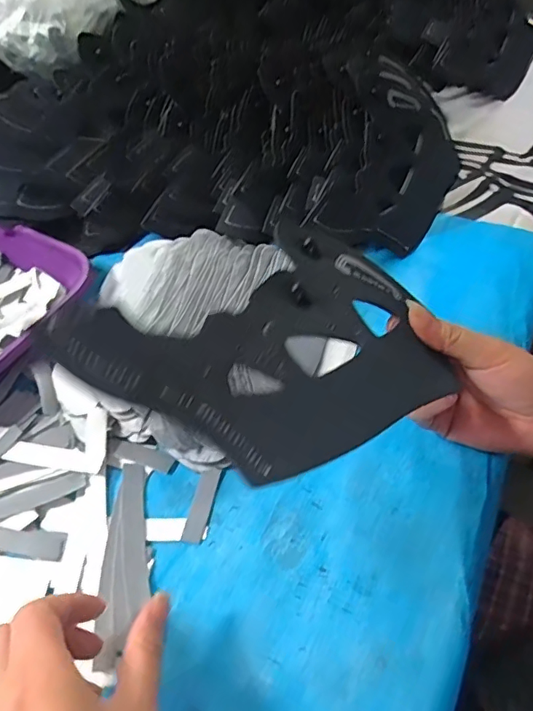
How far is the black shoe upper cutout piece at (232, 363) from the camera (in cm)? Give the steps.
Opposite edges: (38, 336), (456, 388)
Physical span ≈ 19.4 cm
Span in pixels = sqrt((456 - 38)^2 + (388 - 336)^2) = 421 px
Focal length ≈ 510 px
Distance = focal length * physical span / span in pixels = 510 * 19.4 / 421 = 23.5 cm
